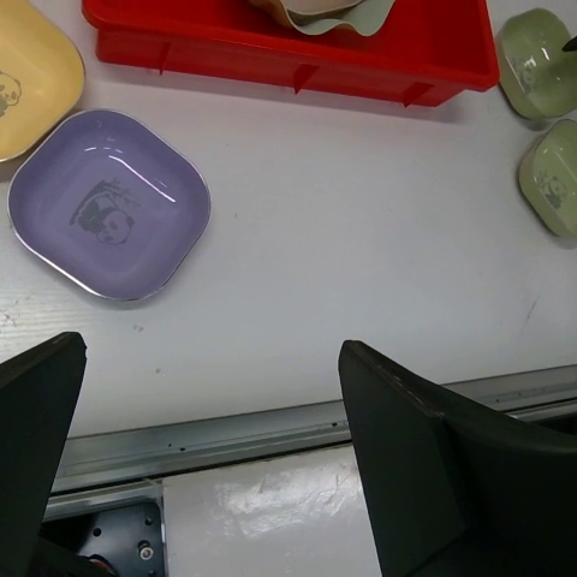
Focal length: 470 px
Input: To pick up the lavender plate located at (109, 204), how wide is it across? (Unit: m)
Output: 0.14 m
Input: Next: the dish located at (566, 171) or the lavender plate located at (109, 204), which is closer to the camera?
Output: The lavender plate is closer to the camera.
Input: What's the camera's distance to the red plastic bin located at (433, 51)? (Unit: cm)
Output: Around 56 cm.
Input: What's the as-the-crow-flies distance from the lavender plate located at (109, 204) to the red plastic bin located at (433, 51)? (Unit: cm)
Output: ~44 cm
